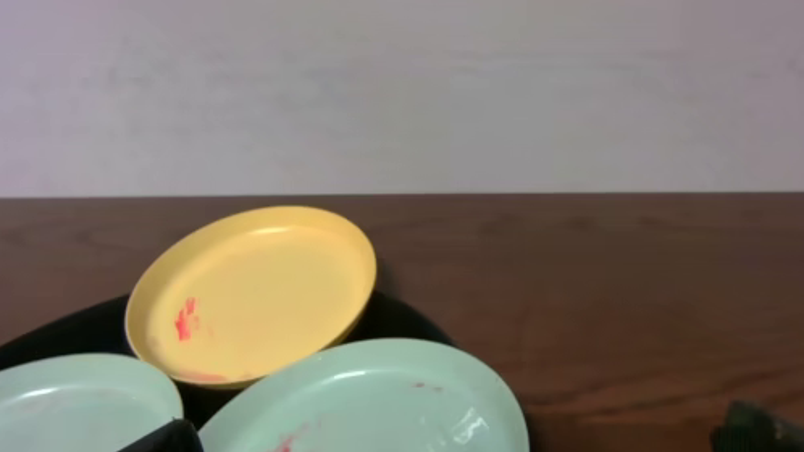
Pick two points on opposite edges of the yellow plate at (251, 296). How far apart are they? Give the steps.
Actual size ≈ 17.8 cm
Edges: (133, 347), (367, 241)
Size in the image = √((367 - 133)² + (347 - 241)²) = 257 px
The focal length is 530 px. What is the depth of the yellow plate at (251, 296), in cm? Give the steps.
Distance from the camera = focal length · actual size / size in the image = 530 · 17.8 / 257 = 36.7 cm
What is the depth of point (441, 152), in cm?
59.2
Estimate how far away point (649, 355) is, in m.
0.368
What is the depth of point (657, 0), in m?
0.499
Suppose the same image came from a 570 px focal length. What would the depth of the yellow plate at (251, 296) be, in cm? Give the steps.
Distance from the camera = focal length · actual size / size in the image = 570 · 17.8 / 257 = 39.5 cm
